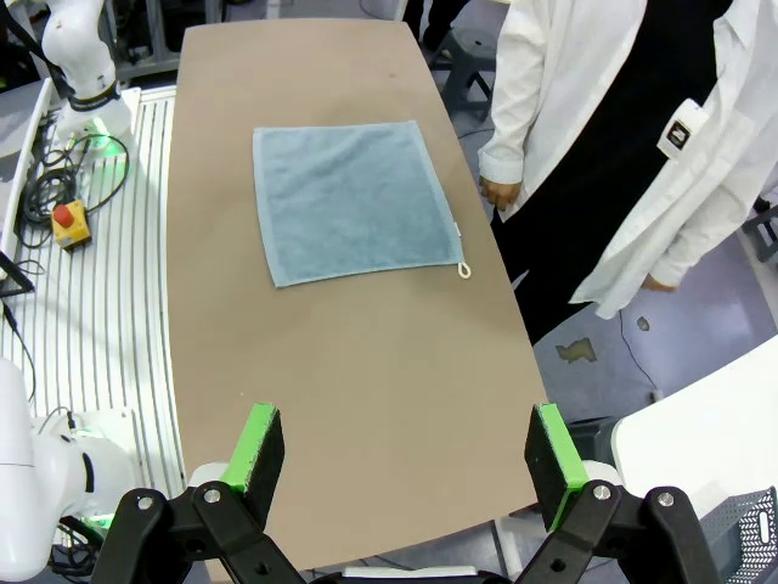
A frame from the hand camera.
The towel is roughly 0.351 m across.
